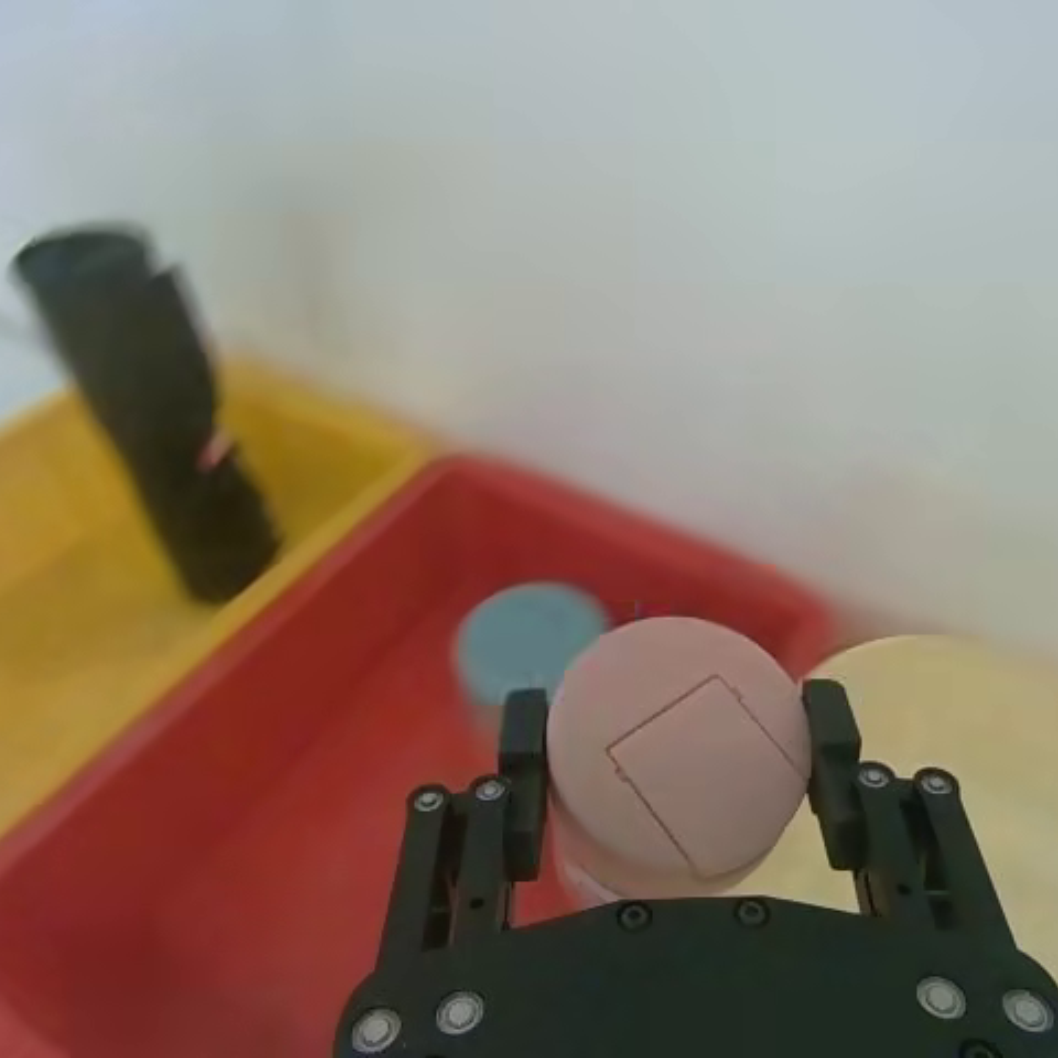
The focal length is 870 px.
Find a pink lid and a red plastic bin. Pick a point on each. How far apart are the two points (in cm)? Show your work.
Pink lid: at (675, 732), depth ≈ 15.8 cm
Red plastic bin: at (186, 904), depth ≈ 29.5 cm
Offset across the image ≈ 18.6 cm
Depth offset = 29.5 - 15.8 = 13.7 cm
Total distance = √(offset across the image² + depth offset²) = √(18.6² + 13.7²) = 23.1 cm
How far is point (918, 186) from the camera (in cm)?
22.5
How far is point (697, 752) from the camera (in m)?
0.16
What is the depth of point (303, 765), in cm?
33.2
